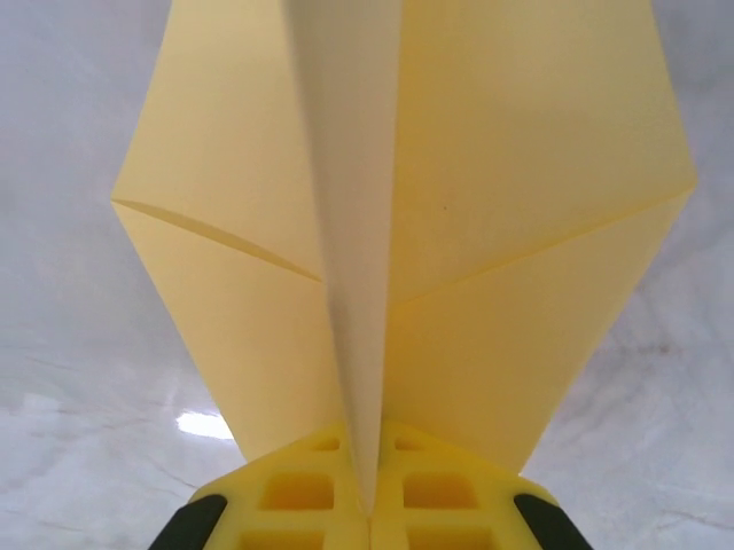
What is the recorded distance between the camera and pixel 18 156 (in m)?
0.117

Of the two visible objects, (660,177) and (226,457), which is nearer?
(660,177)

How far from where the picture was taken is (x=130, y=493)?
0.429 feet

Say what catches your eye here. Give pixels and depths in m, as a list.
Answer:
- yellow paper plane [483,206]: 0.084 m

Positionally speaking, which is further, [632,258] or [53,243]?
[53,243]

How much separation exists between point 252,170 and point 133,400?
0.256ft

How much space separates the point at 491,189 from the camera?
0.274ft

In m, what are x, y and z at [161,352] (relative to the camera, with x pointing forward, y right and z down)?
(0.122, -0.055, 0.021)

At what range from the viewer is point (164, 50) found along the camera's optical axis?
0.304ft

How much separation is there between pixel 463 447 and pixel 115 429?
99mm

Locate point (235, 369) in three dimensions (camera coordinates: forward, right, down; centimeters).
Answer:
(9.9, -2.8, 2.1)

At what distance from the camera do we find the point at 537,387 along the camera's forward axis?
89 mm

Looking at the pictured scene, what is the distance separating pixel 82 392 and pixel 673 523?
0.165m

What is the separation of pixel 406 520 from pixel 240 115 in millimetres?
78

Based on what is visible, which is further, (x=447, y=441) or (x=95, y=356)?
(x=95, y=356)

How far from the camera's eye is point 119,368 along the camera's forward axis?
0.124 meters

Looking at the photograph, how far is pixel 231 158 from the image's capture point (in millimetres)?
93

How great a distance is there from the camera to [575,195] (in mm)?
83
